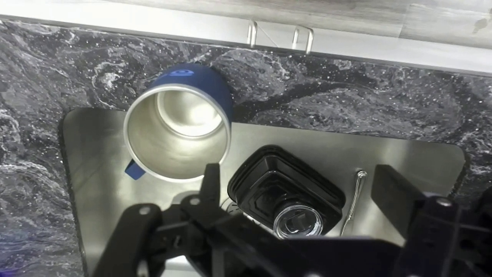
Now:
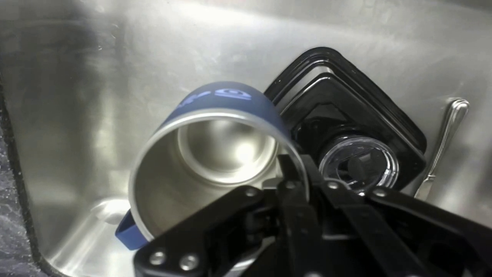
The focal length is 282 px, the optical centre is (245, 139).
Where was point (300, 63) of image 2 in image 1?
[257, 155]
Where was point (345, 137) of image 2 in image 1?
[288, 204]
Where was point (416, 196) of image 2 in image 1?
[344, 228]
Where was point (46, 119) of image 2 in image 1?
[92, 208]
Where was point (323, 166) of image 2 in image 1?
[276, 222]
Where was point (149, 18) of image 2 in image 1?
hidden
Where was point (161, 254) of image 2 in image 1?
on the gripper
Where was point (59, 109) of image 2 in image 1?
[98, 198]
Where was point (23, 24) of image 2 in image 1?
[81, 160]
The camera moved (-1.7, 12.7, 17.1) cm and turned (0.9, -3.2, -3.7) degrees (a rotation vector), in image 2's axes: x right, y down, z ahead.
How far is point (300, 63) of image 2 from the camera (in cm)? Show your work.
Match in image 1: (257, 155)
Lens distortion: small
Without the rotation = (257, 155) rotated by (-0.9, 3.2, 3.7) degrees = (272, 161)
Shift in y = 161 - 63 = 98 px
Pixels from centre = 161 - 139 = 22 px
Depth = (focal length × move down - pixels from centre × move ahead) / shift = (282 × 12.7 - 22 × 17.1) / 98 = (3581.4 - 376.2) / 98 = 3205.2 / 98 = 32.7 cm
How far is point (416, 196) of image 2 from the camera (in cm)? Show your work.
Match in image 1: (344, 228)
Lens distortion: small
Without the rotation = (344, 228) rotated by (-0.9, 3.2, 3.7) degrees = (356, 242)
Shift in x = 356 - 416 = -60 px
Pixels from centre = 356 - 245 = 111 px
Depth = (focal length × move right - pixels from centre × move ahead) / shift = (282 × (-1.7) - 111 × 17.1) / (-60) = (-479.4 - 1898.1) / (-60) = -2377.5 / (-60) = 39.6 cm
